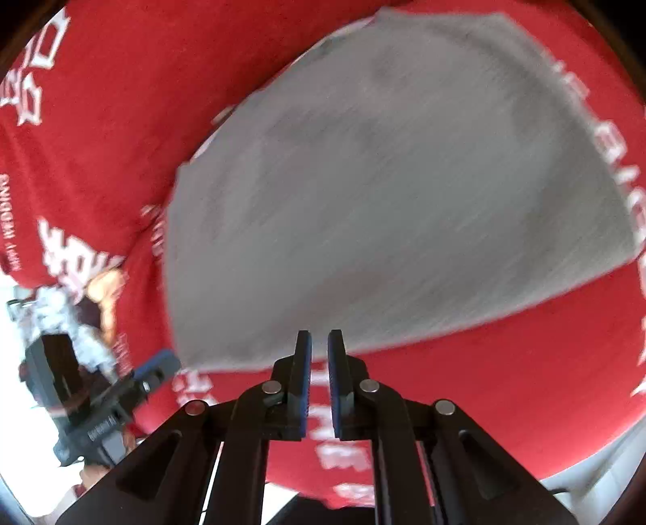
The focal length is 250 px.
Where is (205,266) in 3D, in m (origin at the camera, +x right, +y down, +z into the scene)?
(-0.106, -0.008, 0.219)

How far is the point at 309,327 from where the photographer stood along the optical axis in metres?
0.16

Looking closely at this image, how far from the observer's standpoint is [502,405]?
0.321 feet

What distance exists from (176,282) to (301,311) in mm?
176

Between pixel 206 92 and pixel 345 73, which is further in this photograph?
pixel 206 92

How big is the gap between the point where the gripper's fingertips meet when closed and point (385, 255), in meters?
0.06

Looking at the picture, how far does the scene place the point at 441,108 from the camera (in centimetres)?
11.2

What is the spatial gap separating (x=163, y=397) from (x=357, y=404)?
0.45 meters

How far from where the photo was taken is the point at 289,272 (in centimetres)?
16.7

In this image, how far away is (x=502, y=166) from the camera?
0.10 meters

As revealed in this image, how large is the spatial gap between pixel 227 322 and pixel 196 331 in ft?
0.19

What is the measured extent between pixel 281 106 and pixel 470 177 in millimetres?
175

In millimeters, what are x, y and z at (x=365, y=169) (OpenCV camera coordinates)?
(29, -64, 137)

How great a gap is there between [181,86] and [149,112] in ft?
0.17

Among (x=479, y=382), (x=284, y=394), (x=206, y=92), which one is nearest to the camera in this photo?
(x=284, y=394)

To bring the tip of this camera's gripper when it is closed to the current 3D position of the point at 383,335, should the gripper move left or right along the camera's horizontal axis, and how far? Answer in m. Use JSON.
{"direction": "right", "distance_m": 0.035}

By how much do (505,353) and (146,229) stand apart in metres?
0.58

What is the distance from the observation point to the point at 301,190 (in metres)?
0.16

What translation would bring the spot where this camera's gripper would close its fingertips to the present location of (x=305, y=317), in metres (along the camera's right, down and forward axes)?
(-0.009, -0.009, 0.030)

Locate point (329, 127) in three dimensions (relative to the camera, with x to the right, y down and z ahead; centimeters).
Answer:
(0.9, -10.4, 15.4)

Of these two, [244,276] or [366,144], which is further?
[244,276]

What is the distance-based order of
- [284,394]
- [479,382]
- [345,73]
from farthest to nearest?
1. [345,73]
2. [479,382]
3. [284,394]

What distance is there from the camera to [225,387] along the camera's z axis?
218mm

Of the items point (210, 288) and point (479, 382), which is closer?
point (479, 382)

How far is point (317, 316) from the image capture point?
15.4 centimetres

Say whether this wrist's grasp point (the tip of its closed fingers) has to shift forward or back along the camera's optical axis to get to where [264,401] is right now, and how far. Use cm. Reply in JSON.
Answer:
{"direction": "back", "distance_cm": 5.8}

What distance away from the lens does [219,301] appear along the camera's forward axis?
207 mm
